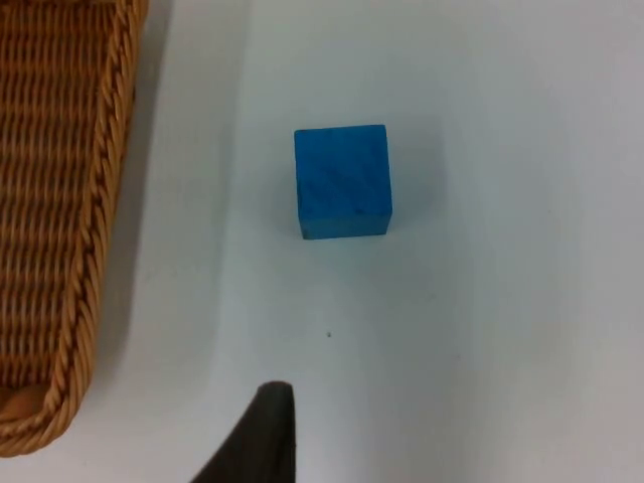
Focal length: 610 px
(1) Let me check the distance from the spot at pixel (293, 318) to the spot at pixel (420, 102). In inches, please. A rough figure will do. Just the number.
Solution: 6
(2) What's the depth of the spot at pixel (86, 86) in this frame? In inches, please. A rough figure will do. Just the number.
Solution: 15
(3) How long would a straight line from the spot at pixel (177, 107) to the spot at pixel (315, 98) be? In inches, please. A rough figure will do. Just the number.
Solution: 3
